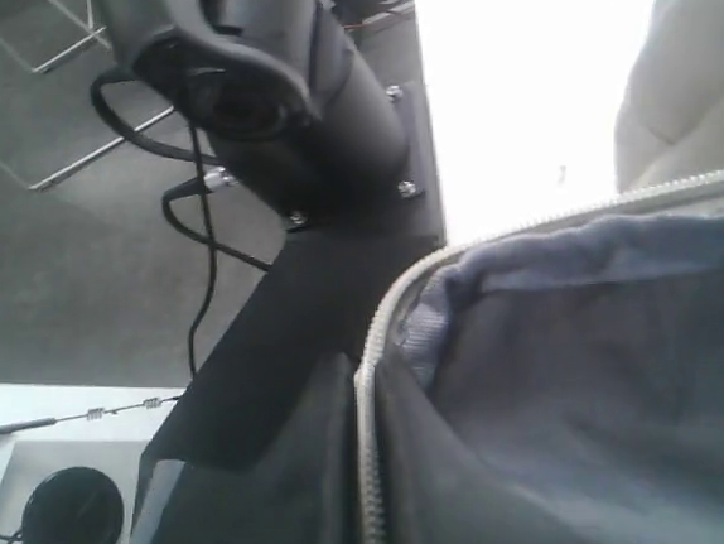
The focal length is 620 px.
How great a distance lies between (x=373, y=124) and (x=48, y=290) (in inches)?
61.12

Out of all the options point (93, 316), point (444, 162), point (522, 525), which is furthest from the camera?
point (93, 316)

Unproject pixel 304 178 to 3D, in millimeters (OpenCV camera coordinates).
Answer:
(-30, -49, 325)

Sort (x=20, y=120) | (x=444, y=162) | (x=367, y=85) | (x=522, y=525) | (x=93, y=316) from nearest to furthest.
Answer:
(x=522, y=525) → (x=367, y=85) → (x=444, y=162) → (x=93, y=316) → (x=20, y=120)

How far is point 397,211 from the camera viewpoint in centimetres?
34.8

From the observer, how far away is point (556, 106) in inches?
14.02

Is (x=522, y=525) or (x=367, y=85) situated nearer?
(x=522, y=525)

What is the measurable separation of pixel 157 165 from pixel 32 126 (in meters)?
0.531

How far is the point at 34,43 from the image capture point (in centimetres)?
202.2

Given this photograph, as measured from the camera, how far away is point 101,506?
0.429m

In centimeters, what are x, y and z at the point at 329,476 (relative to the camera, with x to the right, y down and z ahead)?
(-0.4, 2.5, 7.9)

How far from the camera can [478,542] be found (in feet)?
0.209

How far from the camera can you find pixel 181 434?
1.460 feet

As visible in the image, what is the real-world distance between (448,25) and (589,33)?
3.64 inches

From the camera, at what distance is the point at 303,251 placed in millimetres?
369

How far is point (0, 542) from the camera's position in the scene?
391mm

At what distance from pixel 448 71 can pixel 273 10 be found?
7.05 inches

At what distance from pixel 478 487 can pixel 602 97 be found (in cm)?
32.2

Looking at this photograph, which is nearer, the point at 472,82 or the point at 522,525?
the point at 522,525

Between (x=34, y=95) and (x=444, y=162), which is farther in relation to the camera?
(x=34, y=95)

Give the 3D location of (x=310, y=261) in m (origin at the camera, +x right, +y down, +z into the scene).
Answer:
(-0.030, -0.006, 0.365)

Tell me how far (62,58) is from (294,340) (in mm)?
1943

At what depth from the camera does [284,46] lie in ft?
0.810
